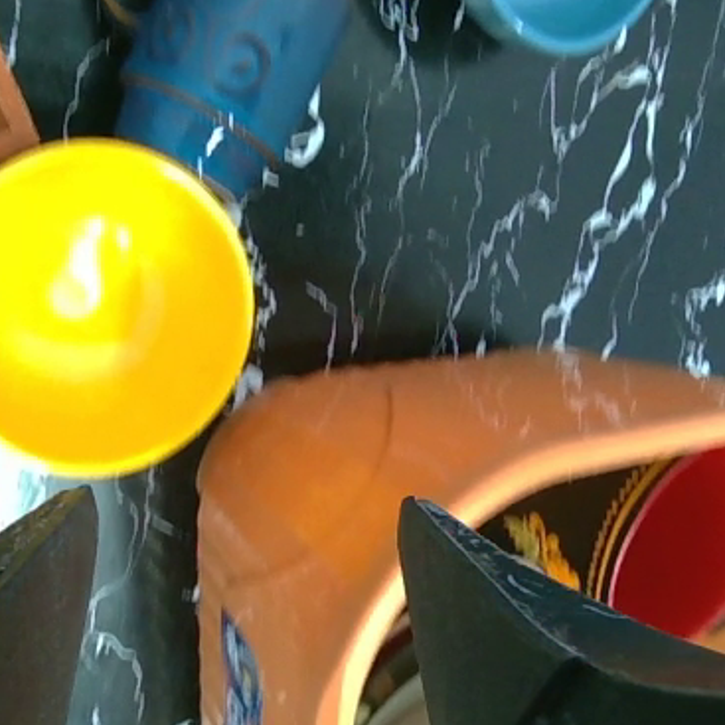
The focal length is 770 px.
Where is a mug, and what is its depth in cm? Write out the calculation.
Position in the image: (240, 34)
Edge pixels: (123, 68), (326, 68)
Size in the image = 326 - 123 = 203 px
Real size: about 7.0 cm
Depth = focal length * real size / size in the image = 770 * 7.0 / 203 = 26.6 cm
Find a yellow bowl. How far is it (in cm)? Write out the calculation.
Position in the image: (89, 295)
Edge pixels: (16, 451), (163, 156)
Size in the image = sqrt((163 - 16)^2 + (451 - 156)^2) = 330 px
Real size: about 11.0 cm
Depth = focal length * real size / size in the image = 770 * 11.0 / 330 = 25.7 cm
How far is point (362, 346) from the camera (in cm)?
37.6
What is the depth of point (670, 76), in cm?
40.9
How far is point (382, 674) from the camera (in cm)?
34.8
